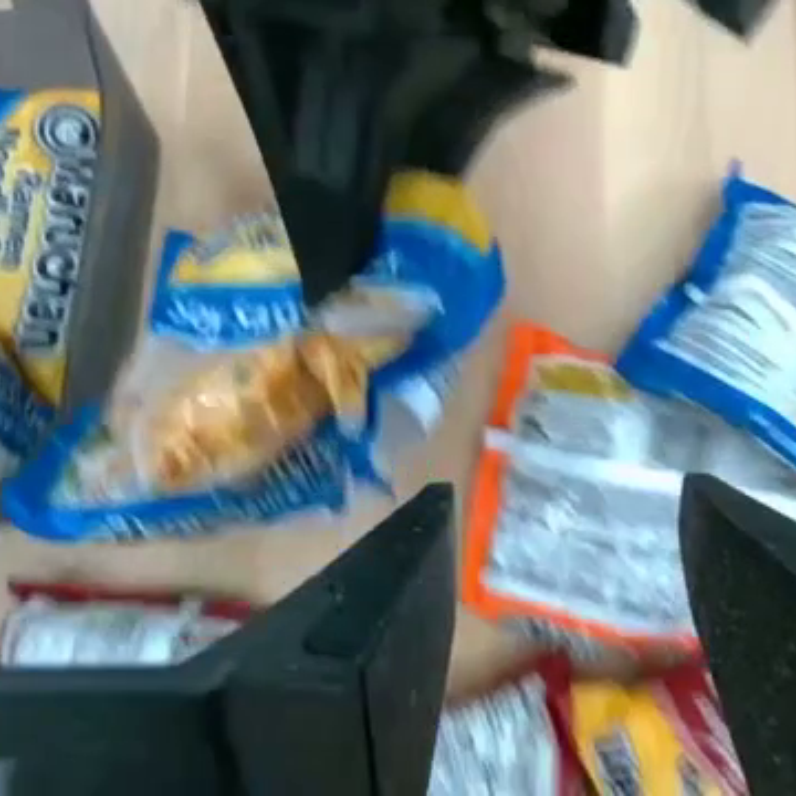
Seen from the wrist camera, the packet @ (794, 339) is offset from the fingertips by 10cm right.
